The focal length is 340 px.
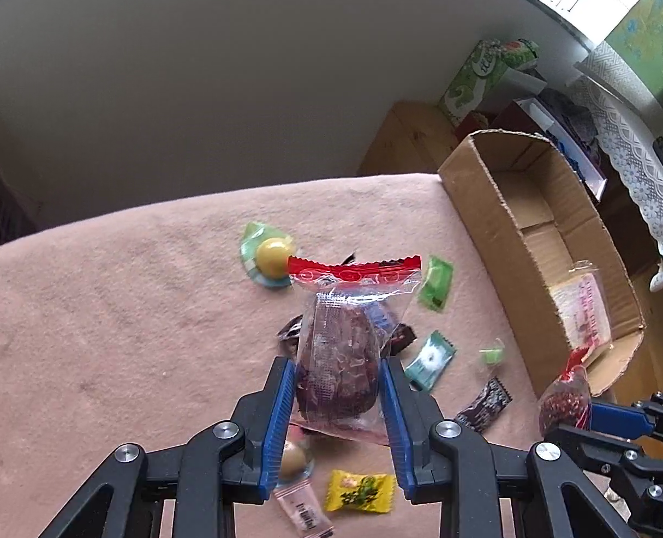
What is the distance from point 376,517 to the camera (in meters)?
0.180

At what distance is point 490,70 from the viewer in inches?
25.49

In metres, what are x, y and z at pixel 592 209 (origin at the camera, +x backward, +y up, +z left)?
(-0.303, 0.073, -0.307)

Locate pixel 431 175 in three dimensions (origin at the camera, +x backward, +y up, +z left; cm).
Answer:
(-32.9, 9.7, -10.3)

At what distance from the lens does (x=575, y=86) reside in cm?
81.9

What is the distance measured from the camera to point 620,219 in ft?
3.365

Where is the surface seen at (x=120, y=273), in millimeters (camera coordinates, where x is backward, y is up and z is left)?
(-203, -2, 148)

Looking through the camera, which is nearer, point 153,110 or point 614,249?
point 614,249

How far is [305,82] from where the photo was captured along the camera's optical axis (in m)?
0.656

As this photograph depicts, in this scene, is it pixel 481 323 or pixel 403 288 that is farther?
pixel 481 323

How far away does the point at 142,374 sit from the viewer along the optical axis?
0.598 ft

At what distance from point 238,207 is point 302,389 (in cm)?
17.4

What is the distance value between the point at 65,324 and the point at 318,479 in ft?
0.662

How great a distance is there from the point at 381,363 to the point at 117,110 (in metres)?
0.701

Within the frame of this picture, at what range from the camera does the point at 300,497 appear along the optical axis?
17.2cm

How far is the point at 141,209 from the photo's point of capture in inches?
9.03

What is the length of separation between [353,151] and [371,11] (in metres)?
0.462

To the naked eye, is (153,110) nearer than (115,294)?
No

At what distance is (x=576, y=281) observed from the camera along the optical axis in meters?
0.254

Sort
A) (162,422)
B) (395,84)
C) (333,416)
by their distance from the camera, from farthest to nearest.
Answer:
(395,84) → (162,422) → (333,416)

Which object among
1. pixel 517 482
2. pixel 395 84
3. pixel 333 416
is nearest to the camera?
pixel 517 482

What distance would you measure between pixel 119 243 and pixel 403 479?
0.235 meters

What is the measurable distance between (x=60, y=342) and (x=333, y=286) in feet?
0.644
